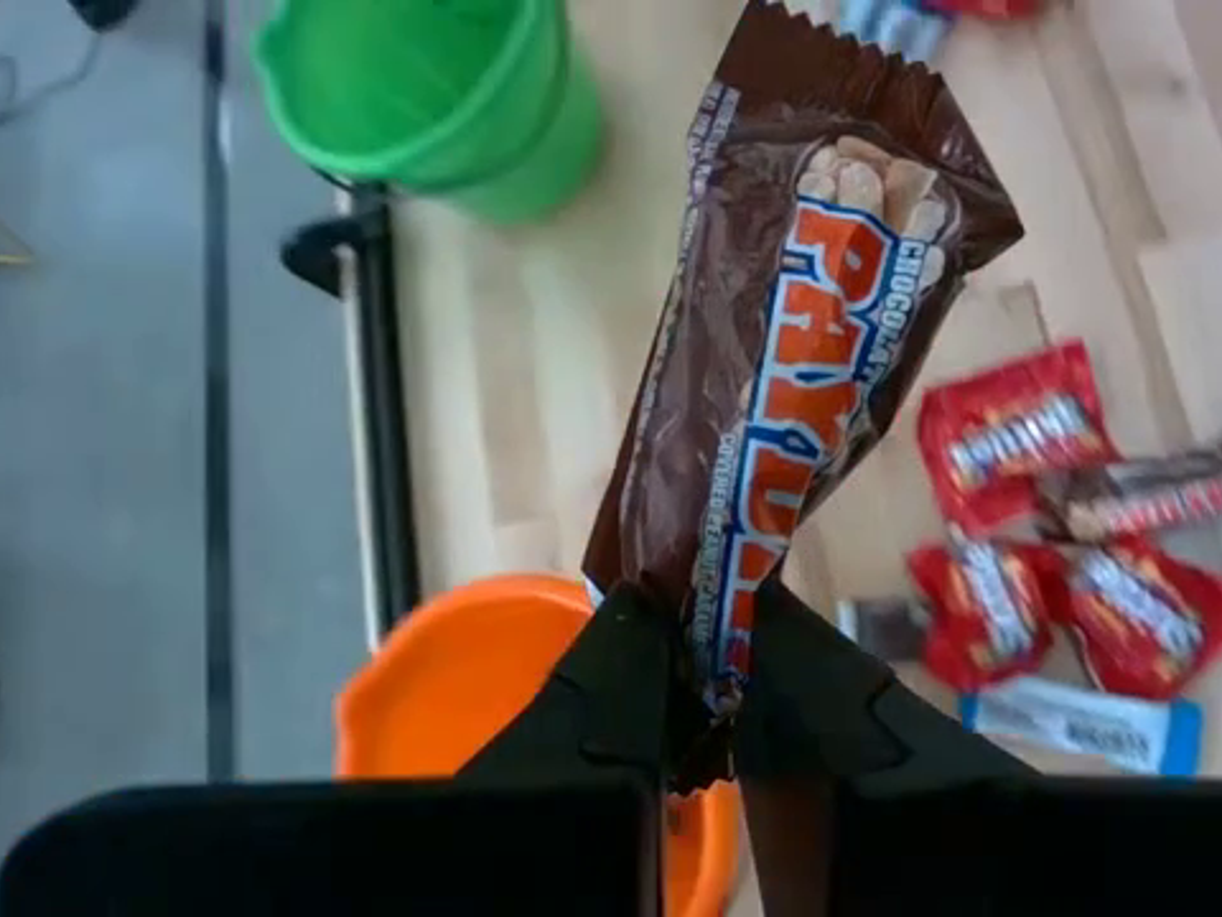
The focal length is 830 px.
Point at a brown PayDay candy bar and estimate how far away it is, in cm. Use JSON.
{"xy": [851, 207], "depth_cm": 8.3}
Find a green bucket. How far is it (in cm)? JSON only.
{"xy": [431, 98], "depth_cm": 51.1}
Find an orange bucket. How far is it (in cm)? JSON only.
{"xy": [449, 683], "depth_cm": 36.9}
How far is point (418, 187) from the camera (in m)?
0.42
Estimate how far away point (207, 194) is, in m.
1.91
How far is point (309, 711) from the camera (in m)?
1.56
